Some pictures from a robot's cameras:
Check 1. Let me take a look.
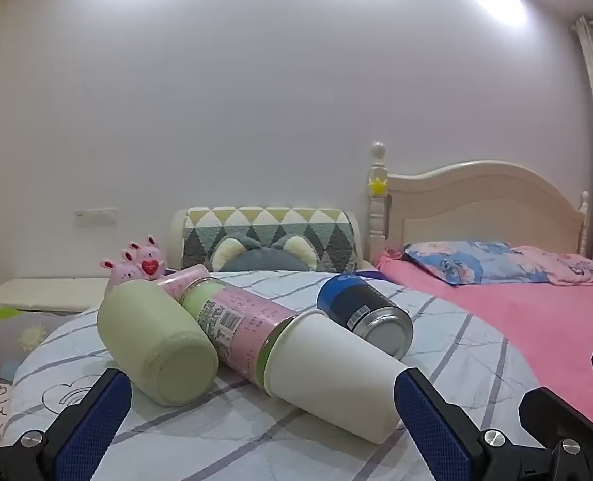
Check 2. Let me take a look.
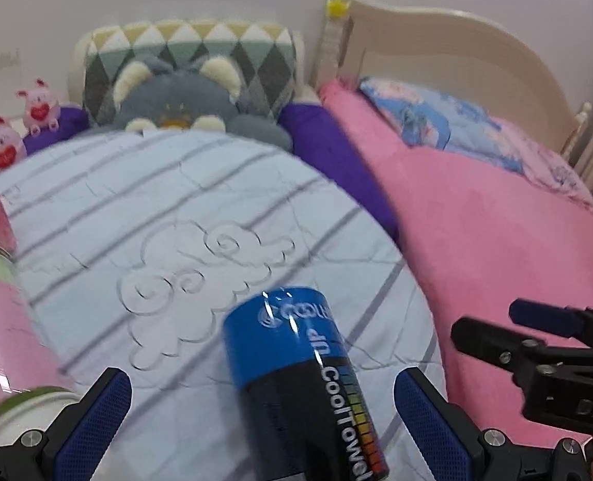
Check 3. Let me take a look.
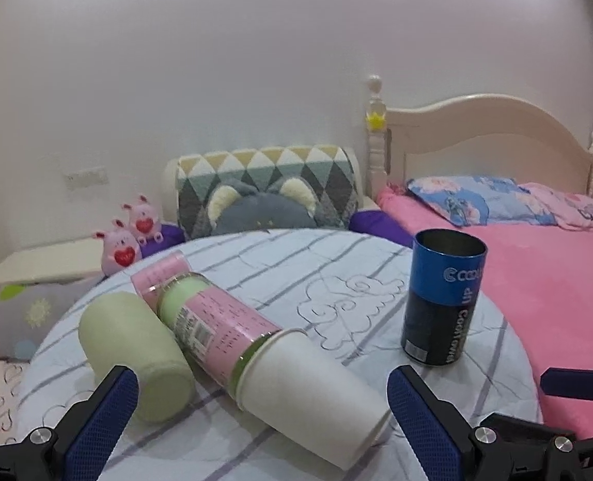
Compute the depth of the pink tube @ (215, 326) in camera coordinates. 8.9 in.
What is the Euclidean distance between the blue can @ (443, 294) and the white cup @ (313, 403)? 5.2 in.
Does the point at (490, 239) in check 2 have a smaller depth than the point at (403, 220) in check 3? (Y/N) Y.
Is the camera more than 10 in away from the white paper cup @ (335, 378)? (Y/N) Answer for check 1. N.
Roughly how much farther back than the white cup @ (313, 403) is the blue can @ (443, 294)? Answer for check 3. 2.4 in.
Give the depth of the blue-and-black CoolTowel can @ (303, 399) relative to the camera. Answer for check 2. 4.9 in.
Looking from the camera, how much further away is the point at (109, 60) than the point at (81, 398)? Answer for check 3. 32.8 in.
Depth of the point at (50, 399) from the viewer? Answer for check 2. 3.8 in.
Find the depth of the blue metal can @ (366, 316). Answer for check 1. 10.1 in.
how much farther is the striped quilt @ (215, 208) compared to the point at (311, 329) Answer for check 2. 5.5 in.
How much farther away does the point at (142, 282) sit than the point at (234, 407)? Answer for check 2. 1.9 in.
